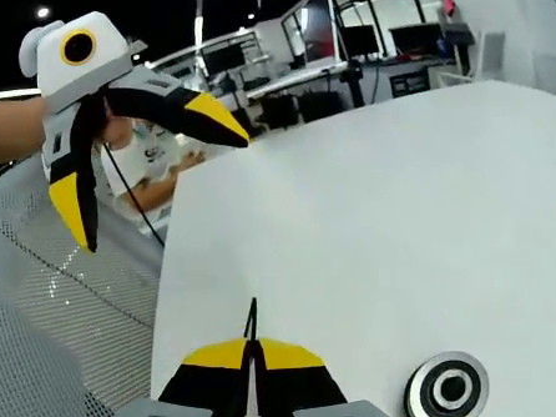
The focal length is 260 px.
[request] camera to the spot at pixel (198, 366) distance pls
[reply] 2.9 in
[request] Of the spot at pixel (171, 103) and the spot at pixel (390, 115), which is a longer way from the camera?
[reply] the spot at pixel (390, 115)
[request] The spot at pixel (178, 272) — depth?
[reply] 9.2 in
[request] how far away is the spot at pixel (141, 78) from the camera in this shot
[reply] 6.1 in
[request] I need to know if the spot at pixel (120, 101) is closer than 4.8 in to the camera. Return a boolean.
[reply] false
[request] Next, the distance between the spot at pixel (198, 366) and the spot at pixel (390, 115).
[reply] 21.2 in
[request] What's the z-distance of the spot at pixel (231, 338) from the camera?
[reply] 6.3 in
